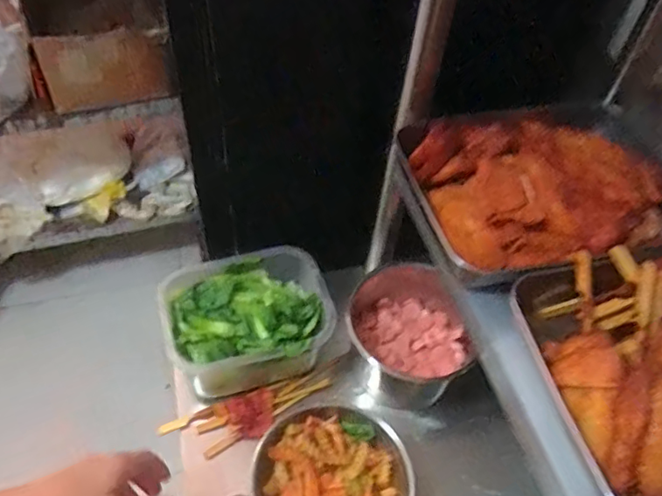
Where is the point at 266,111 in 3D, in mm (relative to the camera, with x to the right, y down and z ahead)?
(-90, -191, 769)

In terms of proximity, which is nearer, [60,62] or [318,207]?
[318,207]

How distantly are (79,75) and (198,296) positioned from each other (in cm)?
79.5

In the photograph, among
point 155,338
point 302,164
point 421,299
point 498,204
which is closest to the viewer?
point 498,204

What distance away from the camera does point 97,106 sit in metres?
1.25

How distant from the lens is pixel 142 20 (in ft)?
3.91

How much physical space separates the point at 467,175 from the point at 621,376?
236mm

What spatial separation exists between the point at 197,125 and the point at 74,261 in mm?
1101

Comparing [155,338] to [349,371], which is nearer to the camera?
[349,371]

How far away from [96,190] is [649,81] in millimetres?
1370

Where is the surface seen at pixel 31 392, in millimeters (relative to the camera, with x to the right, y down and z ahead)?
(-908, 439, 1656)

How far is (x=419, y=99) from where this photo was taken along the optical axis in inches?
21.58

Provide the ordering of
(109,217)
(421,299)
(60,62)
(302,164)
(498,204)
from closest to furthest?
(498,204), (421,299), (302,164), (60,62), (109,217)

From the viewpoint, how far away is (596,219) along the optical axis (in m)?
0.50

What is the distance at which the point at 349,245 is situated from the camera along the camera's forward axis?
1.05 meters

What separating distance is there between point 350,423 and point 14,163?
4.281 ft

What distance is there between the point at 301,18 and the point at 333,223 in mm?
425

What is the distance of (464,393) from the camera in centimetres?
67.6

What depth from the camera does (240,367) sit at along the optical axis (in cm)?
59.7

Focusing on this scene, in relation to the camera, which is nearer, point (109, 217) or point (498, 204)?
point (498, 204)

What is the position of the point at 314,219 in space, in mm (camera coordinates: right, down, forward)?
(-30, -51, 989)

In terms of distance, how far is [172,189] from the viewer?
158.9 cm

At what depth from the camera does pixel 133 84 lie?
49.69 inches
